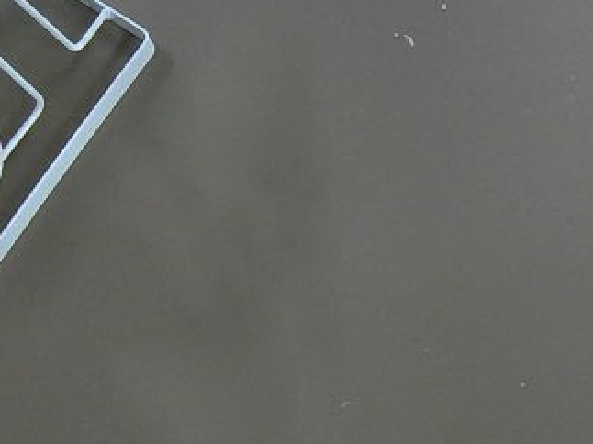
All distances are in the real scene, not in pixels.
Prompt: Please determine how far apart pixel [245, 292] and pixel [322, 175] are. Answer in a sentence.
Response: The Euclidean distance from pixel [245, 292] to pixel [322, 175] measures 6.8 centimetres.

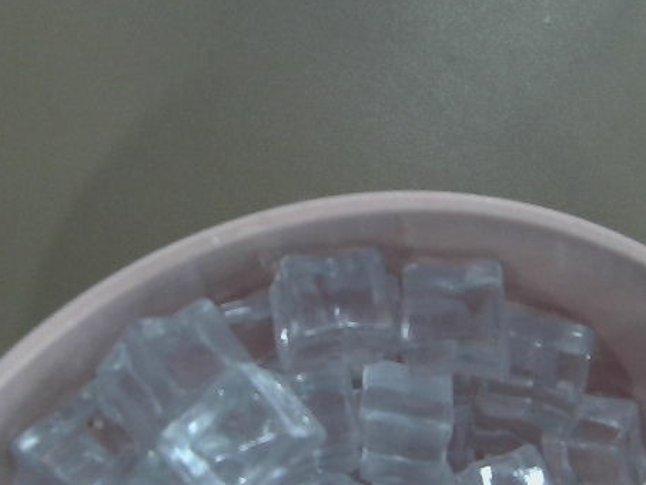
Prompt: Please determine how far apart pixel [561, 183] and pixel [164, 223] are. Answer in a sentence.
Response: The Euclidean distance from pixel [561, 183] to pixel [164, 223] measures 13.4 centimetres.

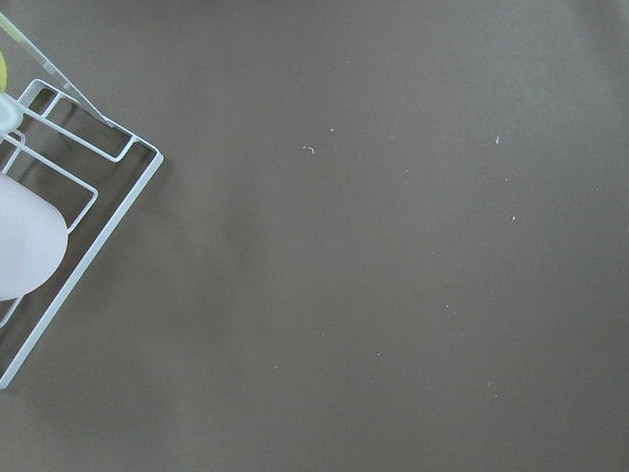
Prompt: Please determine how far apart pixel [584, 15] and pixel [229, 228] are. Answer in a sentence.
Response: The Euclidean distance from pixel [584, 15] to pixel [229, 228] measures 38.1 centimetres.

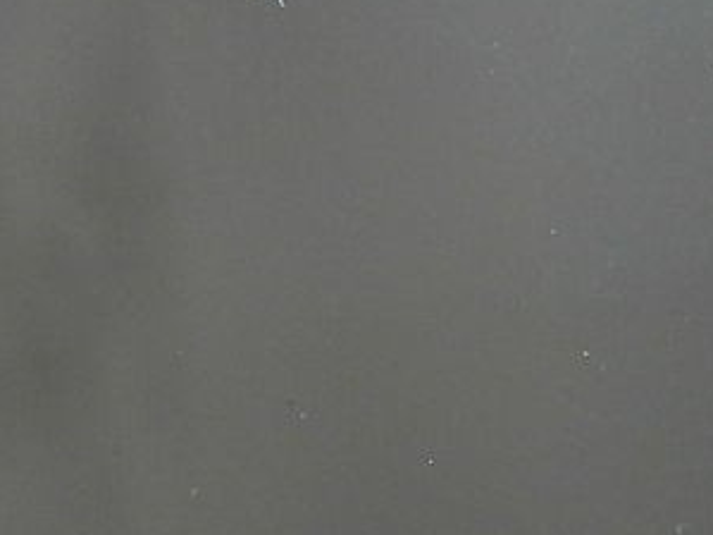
Prompt: Please determine how far apart pixel [313, 294] and pixel [337, 366] are. Answer in a sentence.
Response: The Euclidean distance from pixel [313, 294] to pixel [337, 366] measures 2.7 centimetres.

